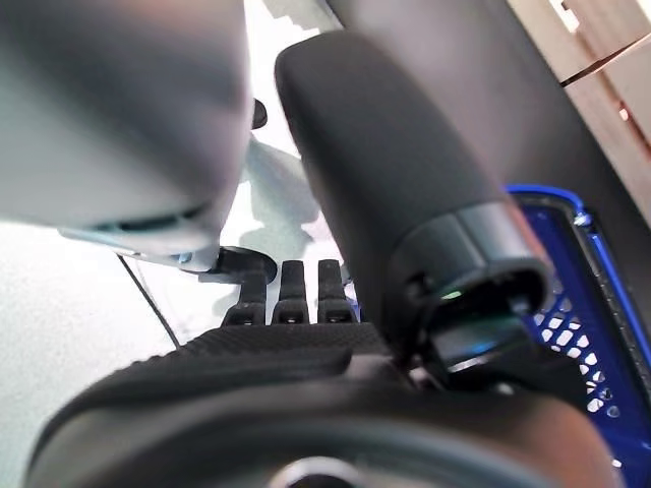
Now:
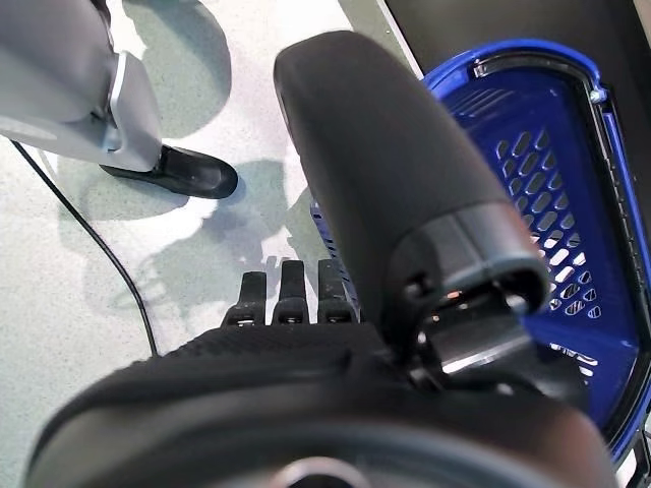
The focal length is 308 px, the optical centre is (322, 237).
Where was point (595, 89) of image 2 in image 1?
[579, 215]
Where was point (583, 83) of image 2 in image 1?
[566, 212]
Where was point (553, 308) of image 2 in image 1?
hidden
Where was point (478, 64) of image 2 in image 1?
hidden
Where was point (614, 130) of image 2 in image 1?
[602, 249]
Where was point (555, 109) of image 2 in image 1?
[546, 228]
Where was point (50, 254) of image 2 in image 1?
[127, 334]
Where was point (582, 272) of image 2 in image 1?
[595, 372]
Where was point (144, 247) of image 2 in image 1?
[199, 328]
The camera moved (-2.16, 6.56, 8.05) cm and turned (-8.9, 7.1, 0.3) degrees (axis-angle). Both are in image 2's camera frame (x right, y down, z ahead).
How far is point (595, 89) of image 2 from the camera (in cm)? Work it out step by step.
Match in image 1: (579, 215)
Lens distortion: small
With the camera's turn undone = (579, 215) rotated by (8.9, -7.1, -0.3) degrees = (525, 169)
Disparity in y = 169 - 89 = 80 px
Pixels from centre = 169 - 237 = -68 px
Depth = (focal length * move down - pixels from centre * move ahead) / disparity = (308 * 6.56 - (-68) * 8.05) / 80 = (2020.48 - (-547.4)) / 80 = 2567.88 / 80 = 32.1 cm
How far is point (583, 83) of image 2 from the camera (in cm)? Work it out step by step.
Match in image 1: (566, 212)
Lens distortion: small
With the camera's turn undone = (566, 212) rotated by (8.9, -7.1, -0.3) degrees = (514, 166)
Disparity in y = 166 - 83 = 83 px
Pixels from centre = 166 - 237 = -71 px
Depth = (focal length * move down - pixels from centre * move ahead) / disparity = (308 * 6.56 - (-71) * 8.05) / 83 = (2020.48 - (-571.55)) / 83 = 2592.03 / 83 = 31.2 cm
